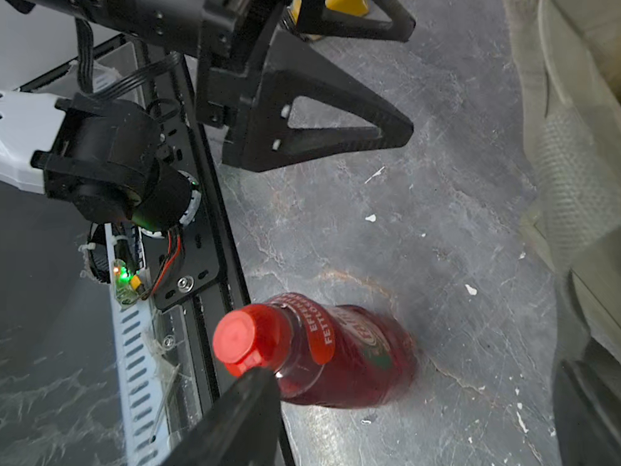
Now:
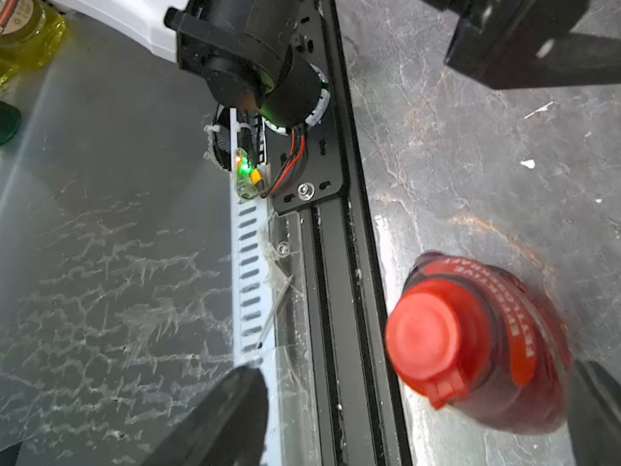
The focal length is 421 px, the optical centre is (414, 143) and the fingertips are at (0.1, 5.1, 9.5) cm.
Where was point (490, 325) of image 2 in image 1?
[291, 325]
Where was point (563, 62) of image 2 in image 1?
[296, 148]
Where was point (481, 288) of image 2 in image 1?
[290, 306]
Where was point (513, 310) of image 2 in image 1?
[313, 316]
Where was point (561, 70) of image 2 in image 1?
[295, 153]
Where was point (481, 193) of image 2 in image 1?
[337, 249]
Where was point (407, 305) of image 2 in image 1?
[226, 322]
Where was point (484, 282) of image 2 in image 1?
[294, 303]
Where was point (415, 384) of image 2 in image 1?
[234, 367]
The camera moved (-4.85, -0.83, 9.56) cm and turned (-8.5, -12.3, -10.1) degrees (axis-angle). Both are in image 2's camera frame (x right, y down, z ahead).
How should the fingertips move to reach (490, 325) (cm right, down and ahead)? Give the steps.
Same point in image 1: (291, 325)
Lens distortion: small
Corrected for the turn = (291, 325) rotated by (8.5, 12.3, 10.1) degrees = (366, 235)
Disparity in x = 366 − 490 = -124 px
Pixels from centre = 366 − 414 = -48 px
Depth = (focal length × move right − pixels from centre × move ahead) / disparity = (421 × (-4.85) − (-48) × 9.56) / (-124) = (-2041.85 − (-458.88)) / (-124) = -1582.97 / (-124) = 12.8 cm
Right of the camera ≈ 2.3 cm
Down from the camera ≈ 5.1 cm
From the fingertips = (right, down, depth) − fingertips = (2.3, 5.1, 12.8) − (0.1, 5.1, 9.5) = (2.2, 0.0, 3.3) cm
Would the fingertips close on that exact spot? no
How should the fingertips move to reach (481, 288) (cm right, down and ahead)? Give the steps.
Same point in image 1: (290, 306)
Lens distortion: small
Corrected for the turn = (290, 306) rotated by (8.5, 12.3, 10.1) degrees = (368, 218)
Disparity in x = 368 − 481 = -113 px
Pixels from centre = 368 − 414 = -46 px
Depth = (focal length × move right − pixels from centre × move ahead) / disparity = (421 × (-4.85) − (-46) × 9.56) / (-113) = (-2041.85 − (-439.76)) / (-113) = -1602.09 / (-113) = 14.2 cm
Right of the camera ≈ 2.3 cm
Down from the camera ≈ 4.6 cm
From the fingertips = (right, down, depth) − fingertips = (2.3, 4.6, 14.2) − (0.1, 5.1, 9.5) = (2.2, -0.5, 4.7) cm
Would the fingertips close on that exact spot? no
